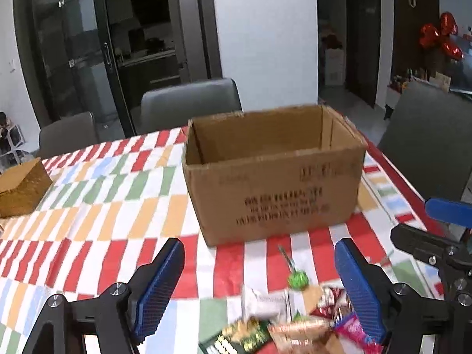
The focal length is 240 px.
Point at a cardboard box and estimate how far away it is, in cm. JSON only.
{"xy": [285, 170], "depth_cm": 27.8}
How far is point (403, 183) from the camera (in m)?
0.430
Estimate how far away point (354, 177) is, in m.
0.303
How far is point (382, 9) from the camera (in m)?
1.867
